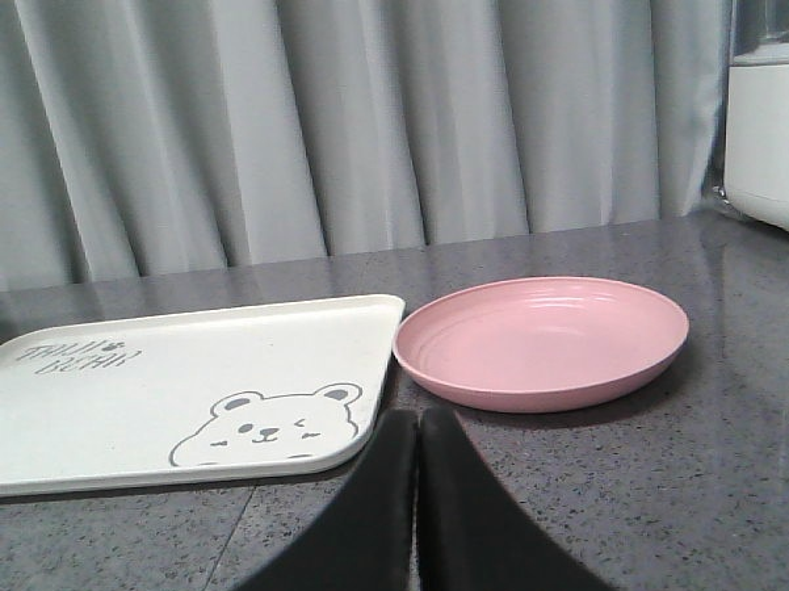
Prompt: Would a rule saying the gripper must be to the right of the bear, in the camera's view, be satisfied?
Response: yes

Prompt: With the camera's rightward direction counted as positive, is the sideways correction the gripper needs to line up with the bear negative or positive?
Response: negative

